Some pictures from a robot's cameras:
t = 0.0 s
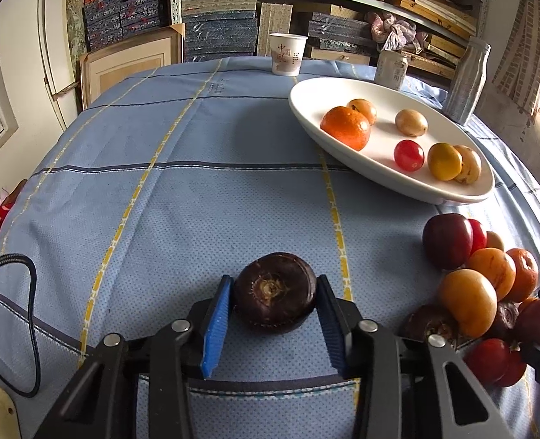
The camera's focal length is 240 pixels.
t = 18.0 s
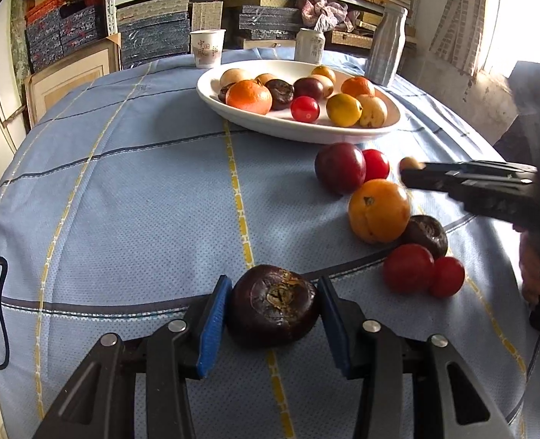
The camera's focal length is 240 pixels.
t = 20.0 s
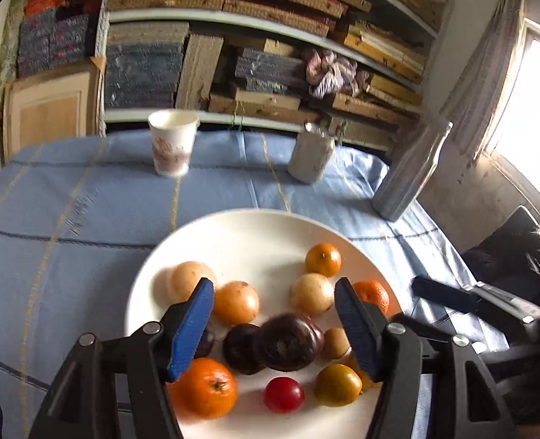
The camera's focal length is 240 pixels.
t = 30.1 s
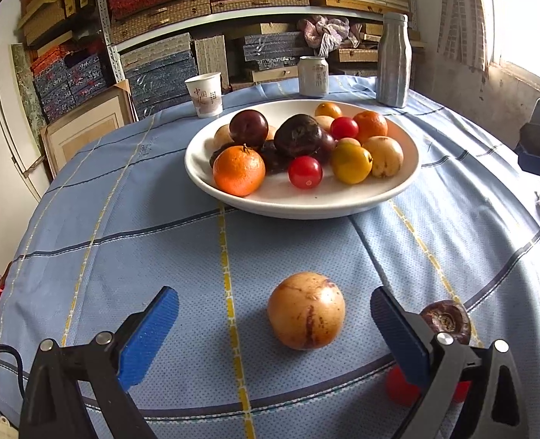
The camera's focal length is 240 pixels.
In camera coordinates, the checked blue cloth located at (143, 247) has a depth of 19.4cm.
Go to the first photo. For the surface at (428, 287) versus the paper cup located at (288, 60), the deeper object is the paper cup located at (288, 60).
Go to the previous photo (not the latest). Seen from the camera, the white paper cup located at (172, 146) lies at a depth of 29.0cm.
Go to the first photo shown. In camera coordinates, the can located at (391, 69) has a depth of 36.6cm.
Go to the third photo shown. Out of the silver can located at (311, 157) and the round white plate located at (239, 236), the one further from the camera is the silver can.
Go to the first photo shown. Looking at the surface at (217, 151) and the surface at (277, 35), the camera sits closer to the surface at (217, 151).
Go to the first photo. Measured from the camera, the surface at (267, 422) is 8.1cm away.
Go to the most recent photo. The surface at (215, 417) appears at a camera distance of 9.6cm.
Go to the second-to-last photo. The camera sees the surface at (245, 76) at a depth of 99.8cm.
